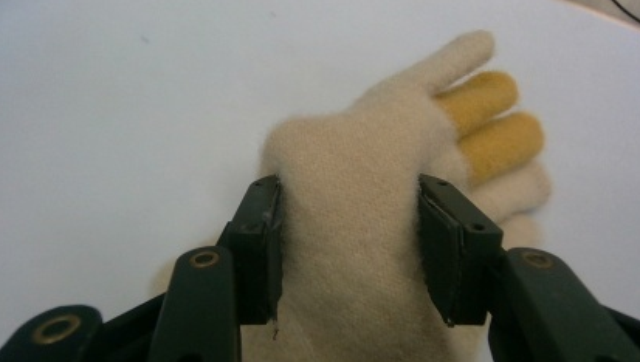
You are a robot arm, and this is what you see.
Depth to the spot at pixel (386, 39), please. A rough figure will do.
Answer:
0.21 m.
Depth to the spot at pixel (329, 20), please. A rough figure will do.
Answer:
0.22 m.
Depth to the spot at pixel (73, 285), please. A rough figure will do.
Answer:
0.14 m.
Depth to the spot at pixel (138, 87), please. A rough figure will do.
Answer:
0.19 m.
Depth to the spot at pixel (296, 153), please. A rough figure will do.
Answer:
0.10 m.
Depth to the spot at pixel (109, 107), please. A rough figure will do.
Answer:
0.18 m.
